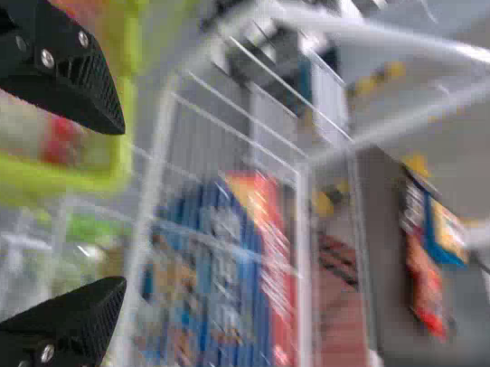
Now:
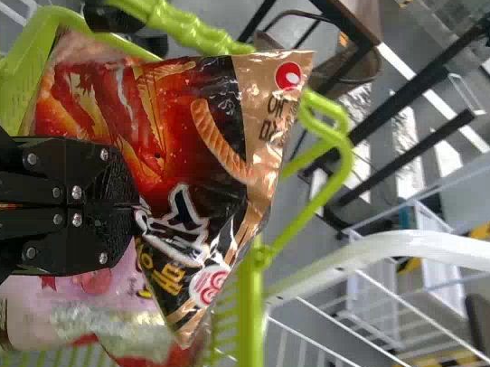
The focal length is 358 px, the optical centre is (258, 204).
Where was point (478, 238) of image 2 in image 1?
[364, 90]
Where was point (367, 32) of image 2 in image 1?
out of view
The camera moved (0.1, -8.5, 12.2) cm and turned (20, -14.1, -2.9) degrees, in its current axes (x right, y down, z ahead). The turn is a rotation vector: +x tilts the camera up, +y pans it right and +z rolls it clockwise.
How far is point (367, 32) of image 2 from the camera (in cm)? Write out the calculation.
In image 1: out of view, so can't triangulate
Depth ~ 99.8 cm
